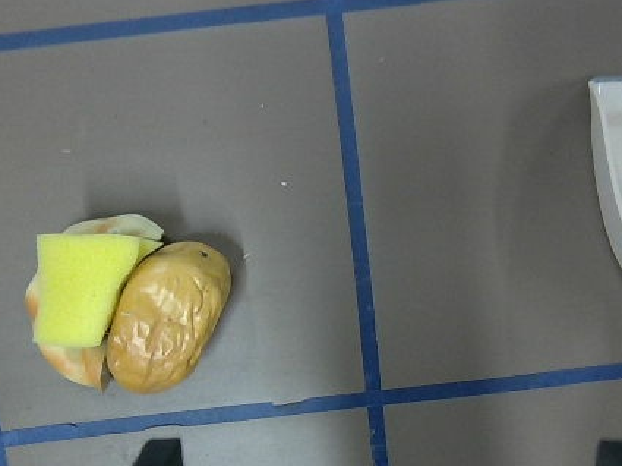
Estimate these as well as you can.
Estimate the distance between the camera and point (294, 74). Give it in centimetres.
Answer:
About 41.5 centimeters
Now find how far point (431, 57) is from point (433, 202). Give it in centimetres.
Answer:
About 8.7 centimeters
In the actual world, point (294, 74) is how far from point (299, 367) (centimetres)?
Answer:
About 17.8 centimeters
How long would a straight line from point (492, 455) to point (202, 170) be (centimetres)?
Answer:
About 25.0 centimeters
Report the depth value at point (492, 455). Give it in centimetres.
Answer:
About 41.0 centimeters
What's the range from the camera to point (331, 321) (centimetres)?
Answer:
About 41.4 centimeters
At what distance from the camera does point (433, 202) appear (centimetres)?
Answer:
About 41.2 centimeters
